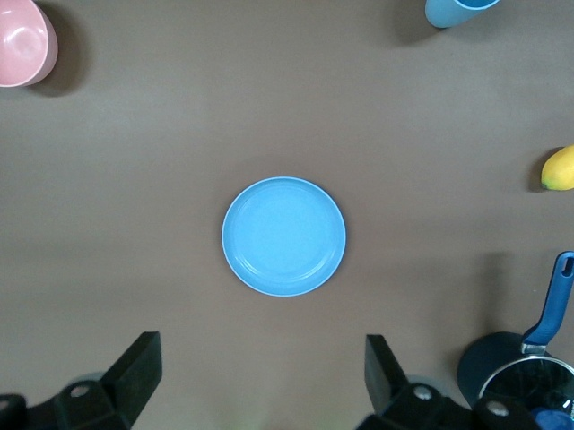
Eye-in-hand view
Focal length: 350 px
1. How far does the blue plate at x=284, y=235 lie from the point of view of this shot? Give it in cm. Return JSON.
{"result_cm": 57.4}
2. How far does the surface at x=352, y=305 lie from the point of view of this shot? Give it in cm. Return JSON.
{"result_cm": 60.5}
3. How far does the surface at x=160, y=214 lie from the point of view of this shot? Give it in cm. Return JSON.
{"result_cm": 58.0}
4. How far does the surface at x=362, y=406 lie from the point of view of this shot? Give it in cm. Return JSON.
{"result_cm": 64.2}
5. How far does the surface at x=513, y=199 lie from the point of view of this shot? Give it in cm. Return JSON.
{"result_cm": 56.6}
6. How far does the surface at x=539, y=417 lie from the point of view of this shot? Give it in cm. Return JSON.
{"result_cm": 48.5}
